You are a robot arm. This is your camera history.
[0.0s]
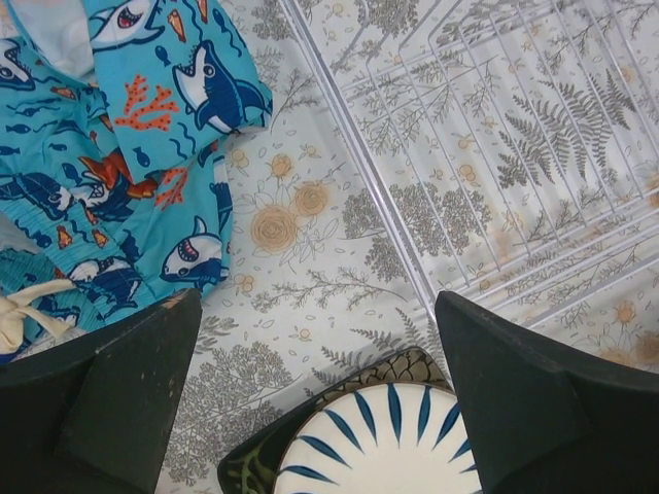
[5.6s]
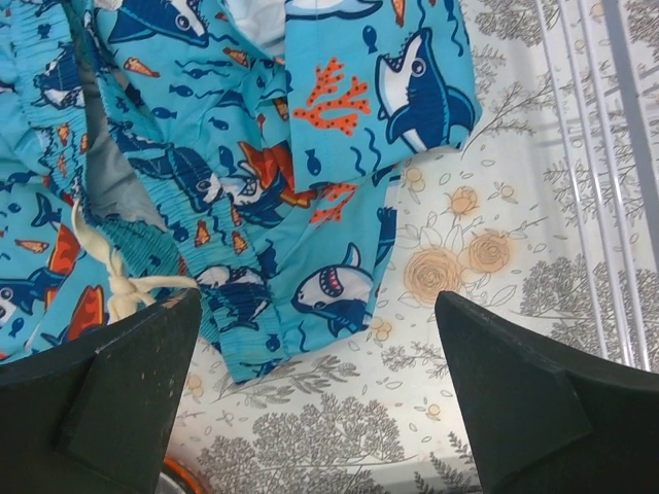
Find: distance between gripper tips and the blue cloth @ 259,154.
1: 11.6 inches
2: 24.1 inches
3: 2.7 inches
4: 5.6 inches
4: 5.6 inches

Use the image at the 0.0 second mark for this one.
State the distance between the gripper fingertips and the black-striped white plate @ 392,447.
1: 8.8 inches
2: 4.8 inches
1: 8.8 inches

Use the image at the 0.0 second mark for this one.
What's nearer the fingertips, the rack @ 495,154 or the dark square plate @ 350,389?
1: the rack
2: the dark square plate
2: the dark square plate

